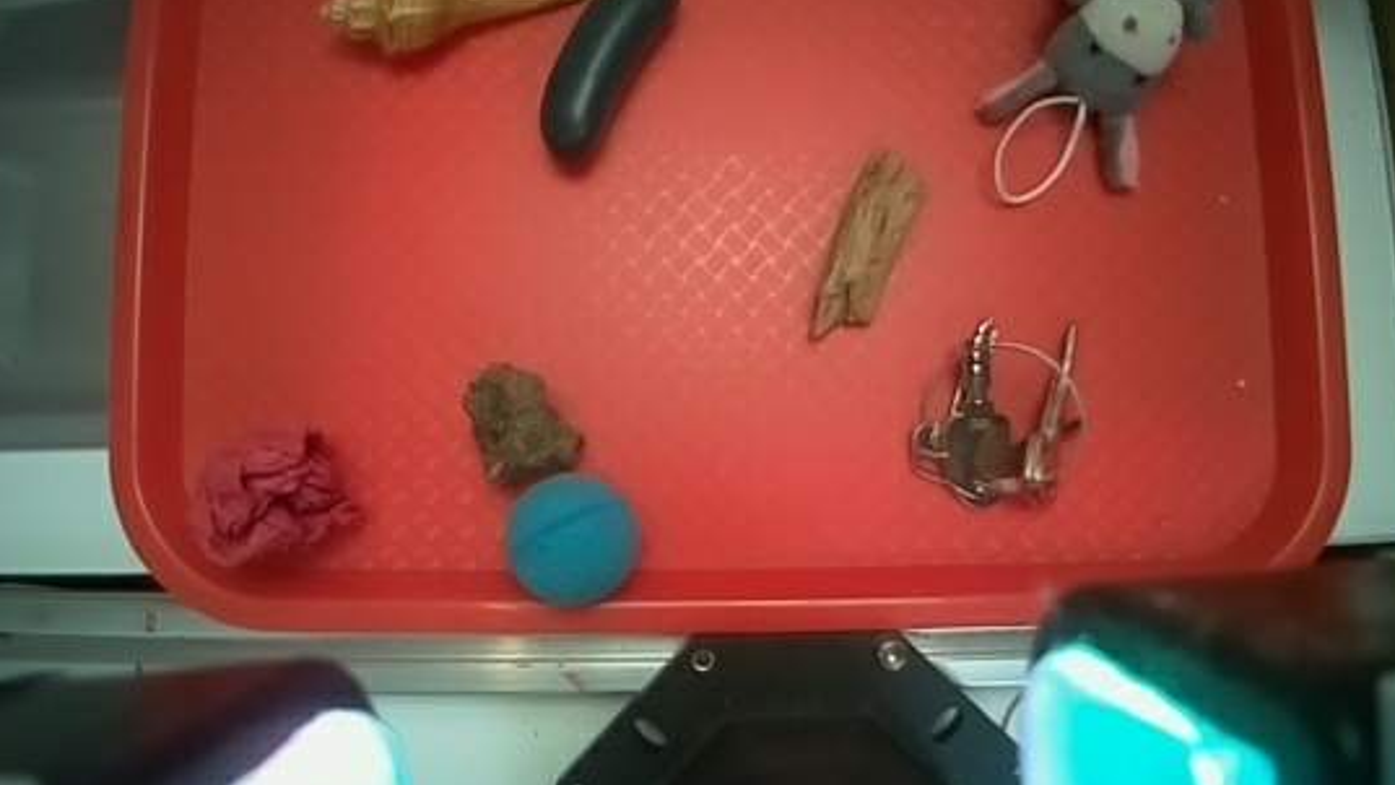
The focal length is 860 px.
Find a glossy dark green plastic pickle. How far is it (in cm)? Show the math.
Position in the image: (611, 58)
Edge pixels: (567, 37), (636, 78)
Size in the image = √((636 - 567)² + (78 - 37)²) = 80 px
True size ≈ 2.4 cm
Distance = focal length × true size / size in the image = 860 × 2.4 / 80 = 25.8 cm
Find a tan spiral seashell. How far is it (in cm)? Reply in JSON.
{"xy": [442, 11], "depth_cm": 26.7}
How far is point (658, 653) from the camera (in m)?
0.273
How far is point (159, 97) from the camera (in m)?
0.270
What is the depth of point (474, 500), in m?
0.276
